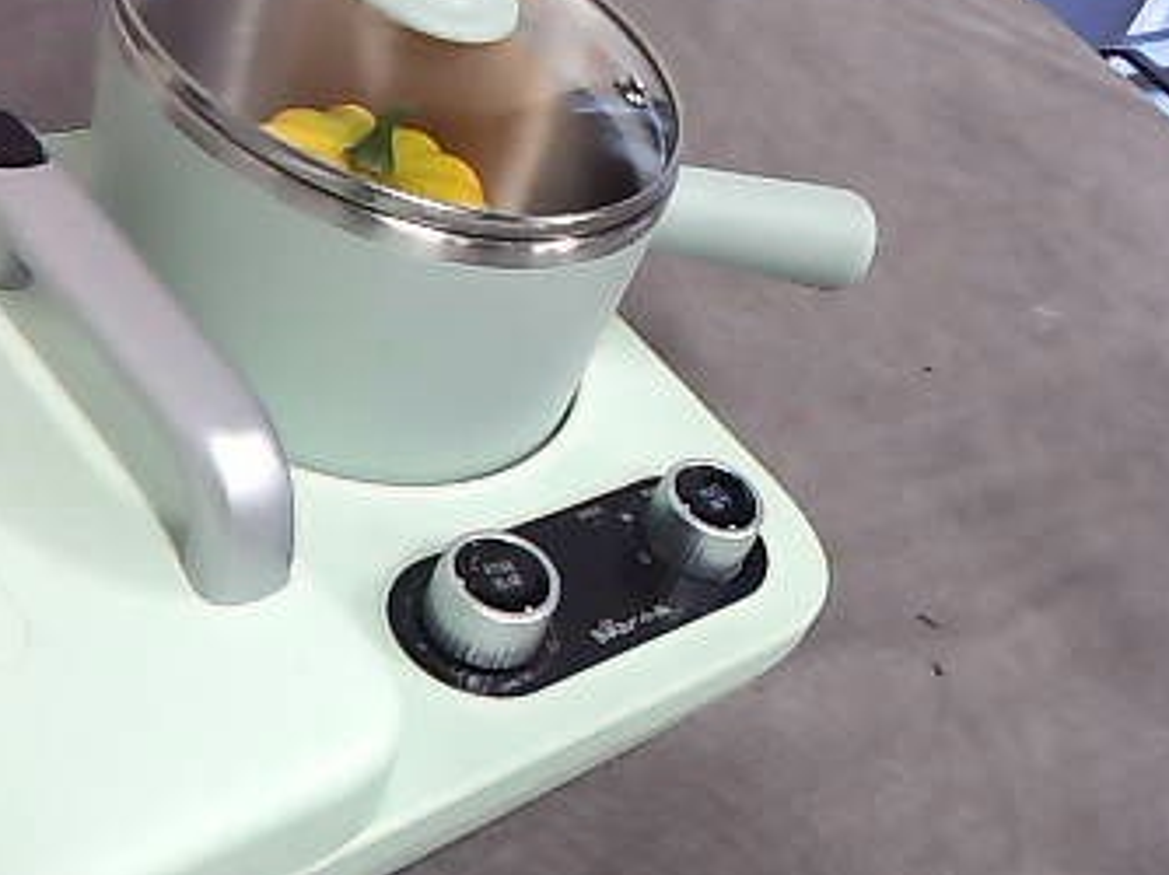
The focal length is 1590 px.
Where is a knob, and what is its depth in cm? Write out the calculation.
Position in the image: (491, 596)
Edge pixels: (433, 579), (547, 622)
Size in the image = √((547 − 433)² + (622 − 579)²) = 122 px
Real size ≈ 3.1 cm
Depth = focal length × real size / size in the image = 1590 × 3.1 / 122 = 40.4 cm
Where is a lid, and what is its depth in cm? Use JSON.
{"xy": [474, 99], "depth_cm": 41.8}
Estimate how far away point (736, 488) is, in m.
0.475
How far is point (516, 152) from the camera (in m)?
0.428
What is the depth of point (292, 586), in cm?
36.4
